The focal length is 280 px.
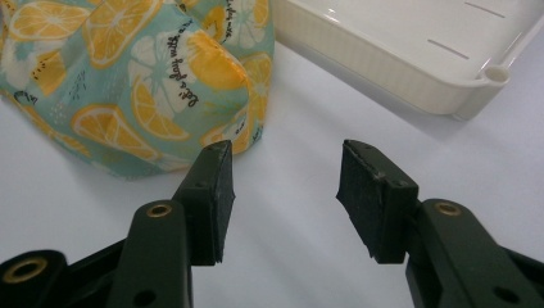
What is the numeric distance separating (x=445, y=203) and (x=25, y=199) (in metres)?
0.269

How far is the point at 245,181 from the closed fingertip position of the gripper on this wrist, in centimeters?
8.7

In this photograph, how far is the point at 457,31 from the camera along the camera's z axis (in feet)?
0.785

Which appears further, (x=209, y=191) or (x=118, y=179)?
(x=118, y=179)

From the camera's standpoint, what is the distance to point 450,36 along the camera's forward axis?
0.237 metres

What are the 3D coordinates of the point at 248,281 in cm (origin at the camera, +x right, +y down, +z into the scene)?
(-1.4, 7.5, 16.2)

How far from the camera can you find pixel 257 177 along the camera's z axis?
7.66 inches

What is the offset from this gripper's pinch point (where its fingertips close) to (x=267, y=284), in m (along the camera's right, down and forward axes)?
(-0.011, 0.069, 0.048)

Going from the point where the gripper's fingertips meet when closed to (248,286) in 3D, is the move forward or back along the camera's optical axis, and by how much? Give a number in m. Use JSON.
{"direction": "forward", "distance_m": 0.048}

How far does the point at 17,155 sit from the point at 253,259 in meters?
0.219

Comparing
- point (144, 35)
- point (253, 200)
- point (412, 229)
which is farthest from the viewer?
point (253, 200)

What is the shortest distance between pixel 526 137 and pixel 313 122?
144 millimetres

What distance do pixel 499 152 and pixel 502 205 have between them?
0.129 feet

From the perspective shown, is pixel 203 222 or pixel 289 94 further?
pixel 289 94

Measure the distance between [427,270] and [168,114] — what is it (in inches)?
5.31

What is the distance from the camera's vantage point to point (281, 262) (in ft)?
0.542

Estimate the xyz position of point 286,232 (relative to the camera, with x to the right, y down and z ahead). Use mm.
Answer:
(9, 49, 173)

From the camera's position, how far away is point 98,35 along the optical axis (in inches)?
5.94

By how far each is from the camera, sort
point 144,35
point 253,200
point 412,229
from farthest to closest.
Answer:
point 253,200
point 144,35
point 412,229

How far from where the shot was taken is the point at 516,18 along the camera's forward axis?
0.783 feet

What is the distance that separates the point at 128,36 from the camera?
0.477ft

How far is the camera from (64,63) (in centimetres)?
15.9

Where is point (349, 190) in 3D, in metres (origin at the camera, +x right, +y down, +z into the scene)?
(0.027, 0.013, 0.097)

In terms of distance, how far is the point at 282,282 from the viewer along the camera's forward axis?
0.524ft

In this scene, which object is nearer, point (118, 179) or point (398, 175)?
point (398, 175)

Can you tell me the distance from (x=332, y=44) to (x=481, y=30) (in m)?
0.132

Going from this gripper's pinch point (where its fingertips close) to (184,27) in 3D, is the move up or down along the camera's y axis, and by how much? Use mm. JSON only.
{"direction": "up", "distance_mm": 72}
